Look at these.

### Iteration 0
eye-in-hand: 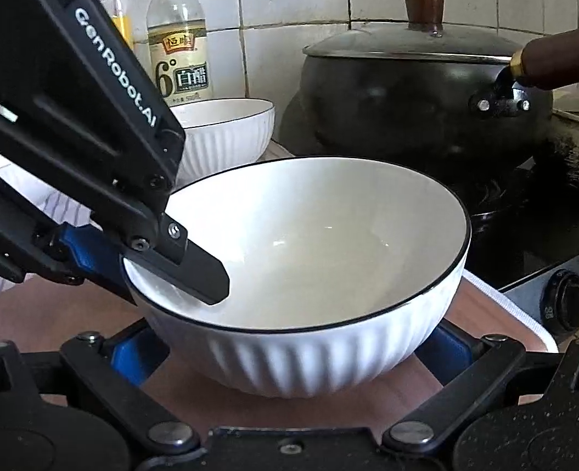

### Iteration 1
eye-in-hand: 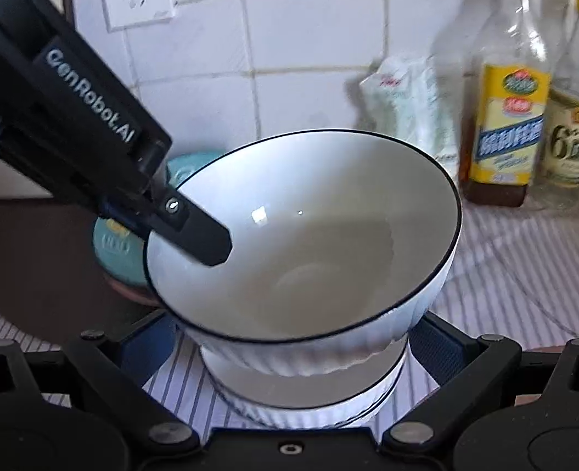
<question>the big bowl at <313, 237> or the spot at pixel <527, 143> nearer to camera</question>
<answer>big bowl at <313, 237></answer>
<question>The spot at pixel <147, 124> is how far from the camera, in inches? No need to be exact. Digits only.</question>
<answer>4</answer>
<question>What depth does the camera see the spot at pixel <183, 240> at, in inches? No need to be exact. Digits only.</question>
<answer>6</answer>
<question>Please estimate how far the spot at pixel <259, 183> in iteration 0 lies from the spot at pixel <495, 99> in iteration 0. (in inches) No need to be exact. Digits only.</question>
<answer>8</answer>
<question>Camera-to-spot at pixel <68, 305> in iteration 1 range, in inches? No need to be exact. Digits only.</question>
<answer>14</answer>
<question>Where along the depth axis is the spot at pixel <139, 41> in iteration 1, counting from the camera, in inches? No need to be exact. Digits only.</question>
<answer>17</answer>
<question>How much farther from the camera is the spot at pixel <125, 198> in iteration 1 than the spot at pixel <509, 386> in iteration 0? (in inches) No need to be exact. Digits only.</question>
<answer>2</answer>
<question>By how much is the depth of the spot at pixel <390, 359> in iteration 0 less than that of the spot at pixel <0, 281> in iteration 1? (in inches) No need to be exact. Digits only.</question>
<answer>11</answer>
